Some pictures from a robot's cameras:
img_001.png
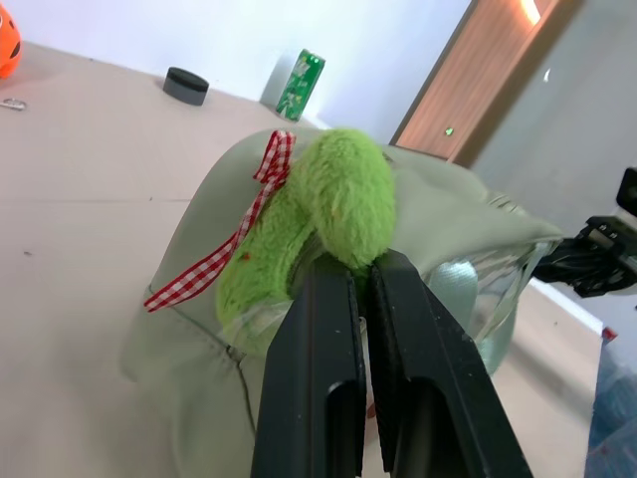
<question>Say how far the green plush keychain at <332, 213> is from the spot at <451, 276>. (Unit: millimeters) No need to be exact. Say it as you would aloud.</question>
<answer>Fifty-nine millimetres.</answer>
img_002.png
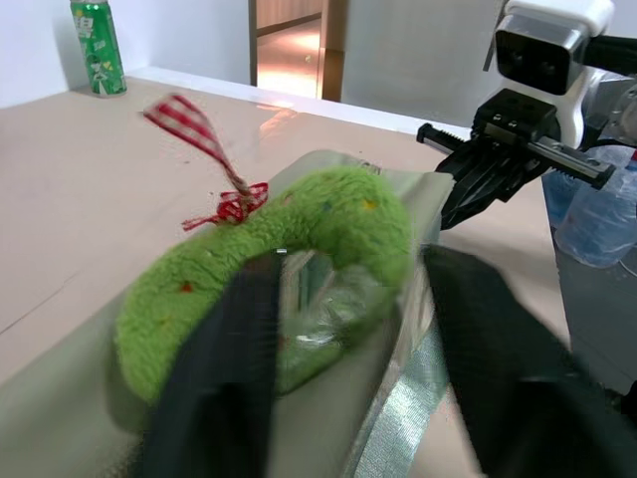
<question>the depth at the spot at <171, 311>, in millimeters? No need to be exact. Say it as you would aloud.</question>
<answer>Ninety-eight millimetres.</answer>
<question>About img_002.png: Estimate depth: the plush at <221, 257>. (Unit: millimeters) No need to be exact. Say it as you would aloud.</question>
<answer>One hundred five millimetres.</answer>
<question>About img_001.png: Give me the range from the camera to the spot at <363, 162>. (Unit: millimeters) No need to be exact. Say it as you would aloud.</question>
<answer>Eighty-nine millimetres.</answer>
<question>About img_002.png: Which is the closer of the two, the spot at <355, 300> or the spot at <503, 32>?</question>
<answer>The spot at <355, 300>.</answer>
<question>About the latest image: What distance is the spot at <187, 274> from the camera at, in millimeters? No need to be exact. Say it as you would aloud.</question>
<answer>One hundred two millimetres.</answer>
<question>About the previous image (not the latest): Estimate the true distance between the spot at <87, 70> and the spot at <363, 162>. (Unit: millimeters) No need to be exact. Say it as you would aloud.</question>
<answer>Five hundred ninety-six millimetres.</answer>
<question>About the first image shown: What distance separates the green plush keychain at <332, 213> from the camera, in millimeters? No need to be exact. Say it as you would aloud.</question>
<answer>Eighty-seven millimetres.</answer>
